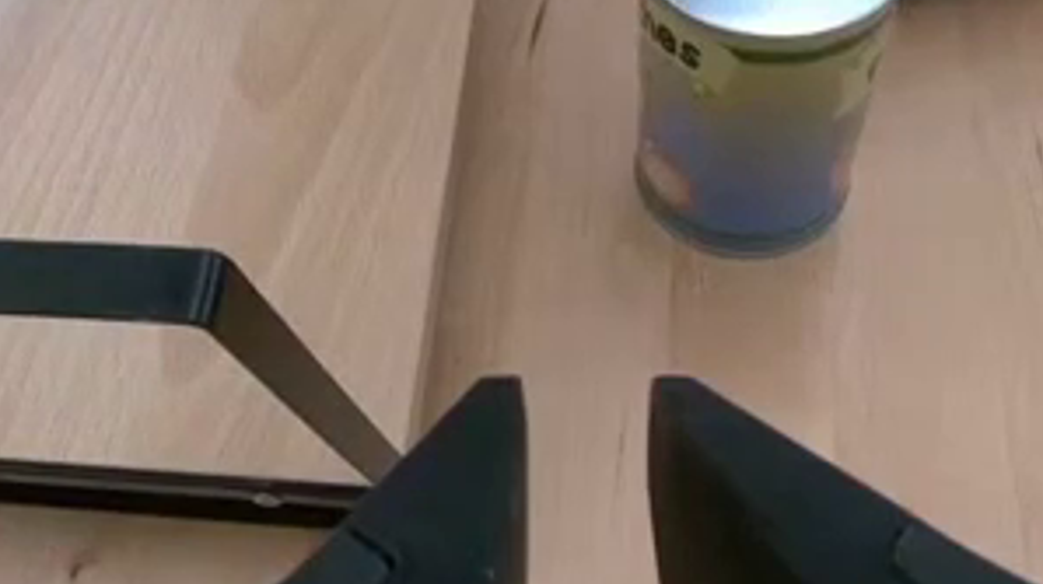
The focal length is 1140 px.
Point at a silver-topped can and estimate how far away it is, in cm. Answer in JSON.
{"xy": [768, 40], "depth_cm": 26.9}
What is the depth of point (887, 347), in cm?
32.7
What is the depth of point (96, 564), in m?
0.316
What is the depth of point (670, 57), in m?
0.290
